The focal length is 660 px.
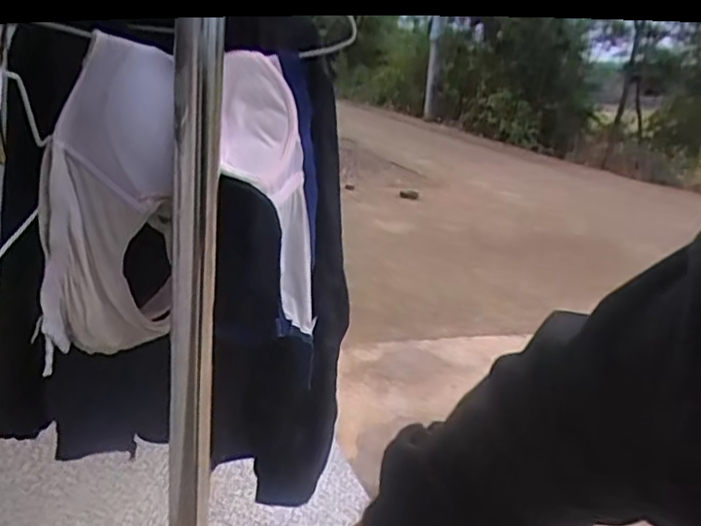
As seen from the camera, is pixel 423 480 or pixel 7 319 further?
pixel 7 319

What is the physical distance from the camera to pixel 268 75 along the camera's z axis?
2.418 ft

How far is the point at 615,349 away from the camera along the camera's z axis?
13.02 inches

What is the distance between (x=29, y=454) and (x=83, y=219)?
1291mm

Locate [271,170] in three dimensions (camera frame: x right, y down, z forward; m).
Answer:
(-0.086, -0.100, 0.715)

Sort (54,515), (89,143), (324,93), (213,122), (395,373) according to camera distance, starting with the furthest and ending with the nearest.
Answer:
(395,373), (54,515), (324,93), (89,143), (213,122)

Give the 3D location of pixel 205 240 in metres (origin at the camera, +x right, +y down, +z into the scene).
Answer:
(-0.146, -0.023, 0.667)

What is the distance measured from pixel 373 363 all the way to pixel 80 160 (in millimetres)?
2304

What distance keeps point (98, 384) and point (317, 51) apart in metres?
0.56

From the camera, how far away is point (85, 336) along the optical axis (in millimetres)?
771

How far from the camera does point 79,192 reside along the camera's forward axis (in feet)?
2.35

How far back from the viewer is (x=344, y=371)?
8.852 ft

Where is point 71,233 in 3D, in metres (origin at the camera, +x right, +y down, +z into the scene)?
(-0.304, -0.032, 0.722)

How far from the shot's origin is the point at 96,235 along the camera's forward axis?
2.412ft

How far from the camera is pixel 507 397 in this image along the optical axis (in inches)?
14.01

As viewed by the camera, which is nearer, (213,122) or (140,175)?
(213,122)

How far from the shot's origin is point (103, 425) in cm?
97.4

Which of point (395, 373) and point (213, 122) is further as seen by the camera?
point (395, 373)

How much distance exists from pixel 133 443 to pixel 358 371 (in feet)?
5.96

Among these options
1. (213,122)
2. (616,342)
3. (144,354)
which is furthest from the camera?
(144,354)

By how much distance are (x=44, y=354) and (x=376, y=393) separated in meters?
2.01

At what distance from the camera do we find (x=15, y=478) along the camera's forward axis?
1.69m

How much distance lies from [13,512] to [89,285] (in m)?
1.18
